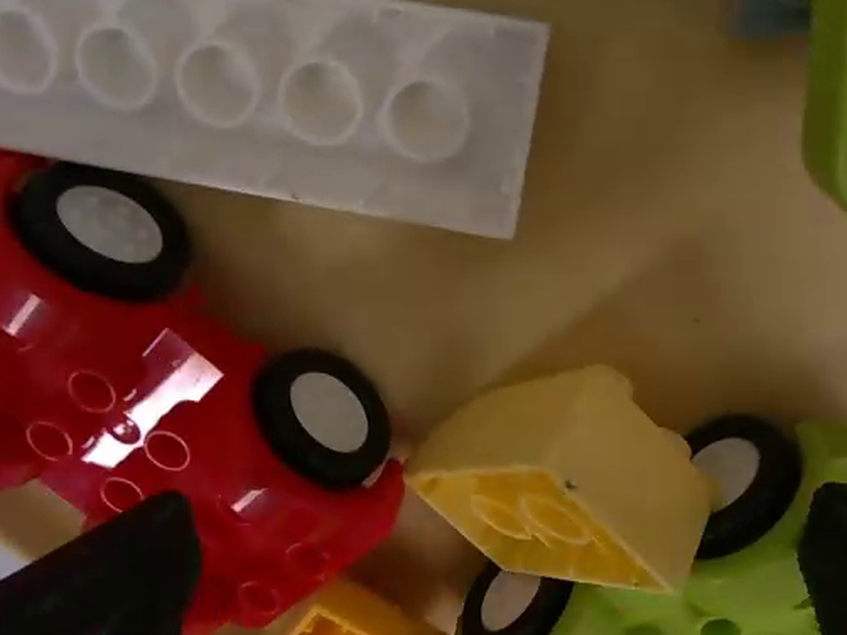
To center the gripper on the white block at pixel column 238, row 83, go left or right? left
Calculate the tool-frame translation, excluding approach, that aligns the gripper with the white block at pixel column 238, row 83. left by 4.1 centimeters, then up by 5.6 centimeters
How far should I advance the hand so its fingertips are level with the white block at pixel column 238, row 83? 3.7 centimeters
